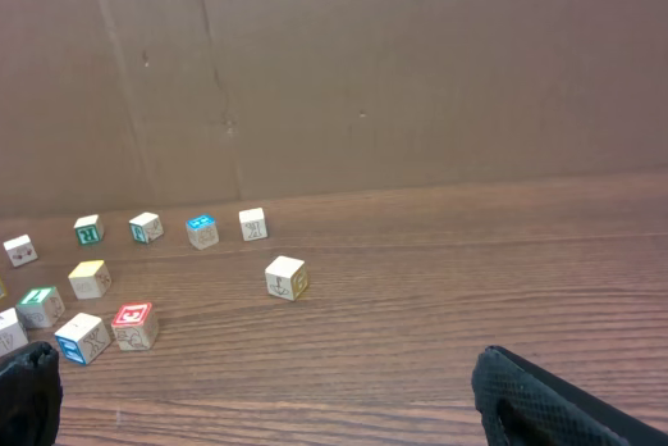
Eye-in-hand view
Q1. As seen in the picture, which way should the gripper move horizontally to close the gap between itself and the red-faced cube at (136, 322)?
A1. left

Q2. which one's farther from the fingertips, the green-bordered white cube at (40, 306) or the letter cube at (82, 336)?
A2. green-bordered white cube

